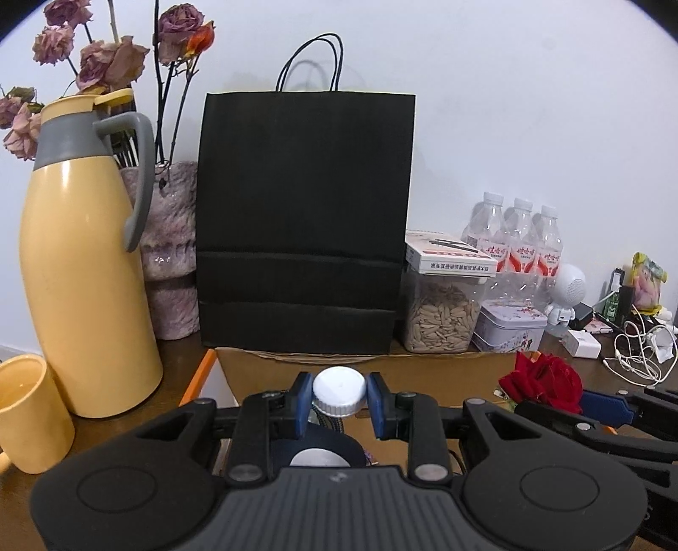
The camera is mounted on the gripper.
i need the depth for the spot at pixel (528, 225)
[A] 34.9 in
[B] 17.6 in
B
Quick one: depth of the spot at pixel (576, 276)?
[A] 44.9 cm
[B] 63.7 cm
A
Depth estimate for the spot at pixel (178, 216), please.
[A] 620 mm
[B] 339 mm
B
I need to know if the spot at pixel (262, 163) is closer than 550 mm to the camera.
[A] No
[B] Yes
B
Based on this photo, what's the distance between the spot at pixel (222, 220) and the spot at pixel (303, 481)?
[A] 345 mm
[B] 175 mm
A
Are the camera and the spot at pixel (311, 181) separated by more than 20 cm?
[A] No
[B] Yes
B
